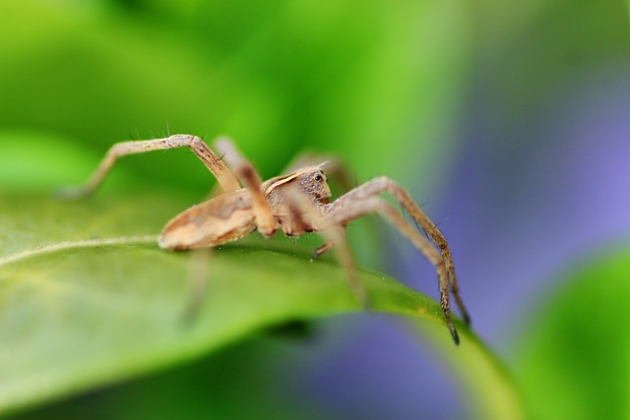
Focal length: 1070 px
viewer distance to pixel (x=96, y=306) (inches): 2
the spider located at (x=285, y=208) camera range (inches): 3
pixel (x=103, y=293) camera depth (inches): 2
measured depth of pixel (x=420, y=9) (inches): 3
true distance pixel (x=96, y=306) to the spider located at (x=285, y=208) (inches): 1
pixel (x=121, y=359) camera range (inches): 2
